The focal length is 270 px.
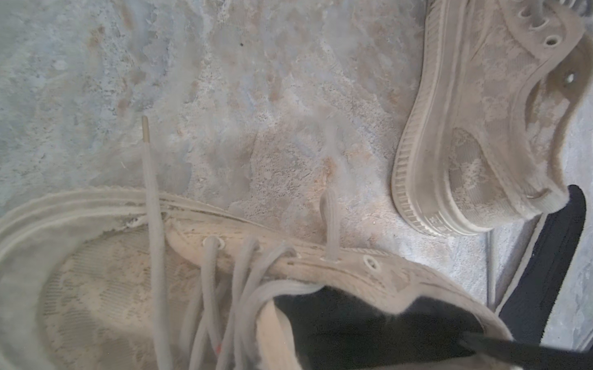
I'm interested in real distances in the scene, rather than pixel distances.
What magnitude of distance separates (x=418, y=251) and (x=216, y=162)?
0.169m

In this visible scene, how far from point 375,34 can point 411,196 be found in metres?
0.116

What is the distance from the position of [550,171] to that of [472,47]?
93mm

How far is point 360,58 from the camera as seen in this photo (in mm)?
207

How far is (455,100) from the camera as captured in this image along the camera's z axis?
200 mm

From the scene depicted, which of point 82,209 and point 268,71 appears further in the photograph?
point 268,71

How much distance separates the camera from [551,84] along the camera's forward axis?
0.190 metres

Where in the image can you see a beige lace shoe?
(100, 299)

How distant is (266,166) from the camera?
17.4 centimetres

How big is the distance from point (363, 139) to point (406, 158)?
1.36 inches

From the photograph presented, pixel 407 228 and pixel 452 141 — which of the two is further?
pixel 407 228

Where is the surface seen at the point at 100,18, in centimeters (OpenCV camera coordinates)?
(-10.0, -7.9, 14.4)

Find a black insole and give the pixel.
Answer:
[353, 333]

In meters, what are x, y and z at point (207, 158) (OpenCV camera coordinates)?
(-0.053, -0.014, 0.160)

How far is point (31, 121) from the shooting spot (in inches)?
5.06

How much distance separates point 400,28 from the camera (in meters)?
0.223

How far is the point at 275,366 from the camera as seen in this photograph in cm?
7.5

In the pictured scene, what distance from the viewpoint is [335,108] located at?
0.196 m

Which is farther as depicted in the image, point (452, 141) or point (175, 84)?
point (452, 141)
